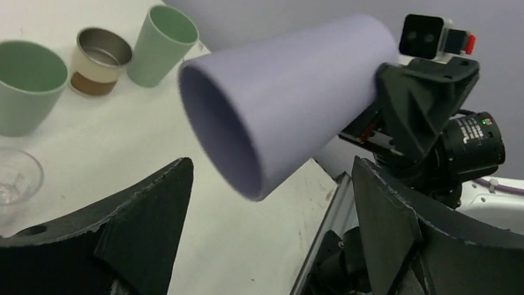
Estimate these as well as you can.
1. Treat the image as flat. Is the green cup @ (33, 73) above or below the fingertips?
above
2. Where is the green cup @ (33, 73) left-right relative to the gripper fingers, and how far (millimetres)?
left 302 millimeters
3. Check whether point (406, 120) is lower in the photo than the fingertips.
no
